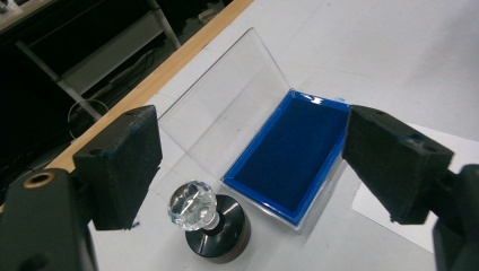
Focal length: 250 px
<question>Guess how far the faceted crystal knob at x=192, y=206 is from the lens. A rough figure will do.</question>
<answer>Close to 0.16 meters.</answer>
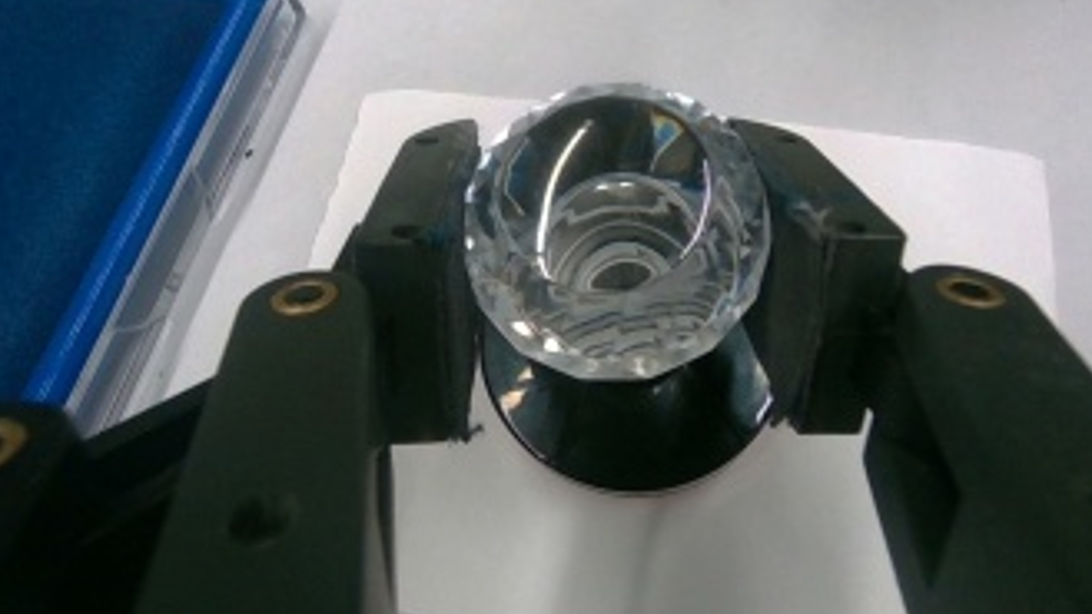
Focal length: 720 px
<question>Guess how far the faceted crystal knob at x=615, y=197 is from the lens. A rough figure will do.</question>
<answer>Close to 0.10 meters.</answer>
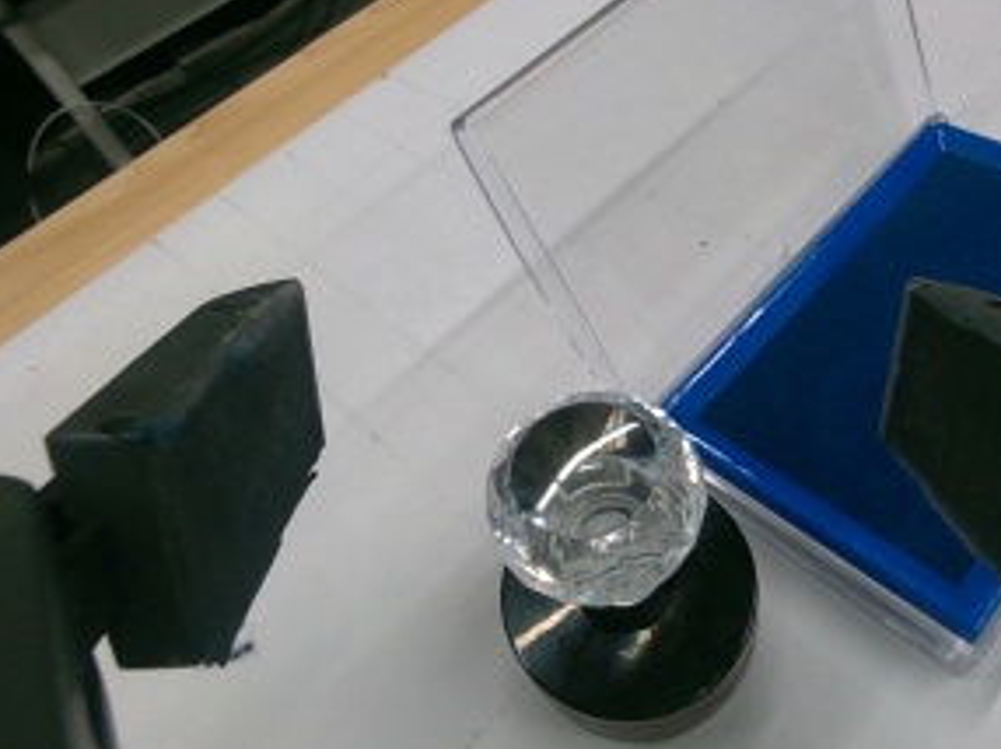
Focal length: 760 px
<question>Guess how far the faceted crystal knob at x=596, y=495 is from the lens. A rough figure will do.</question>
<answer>Close to 0.12 meters.</answer>
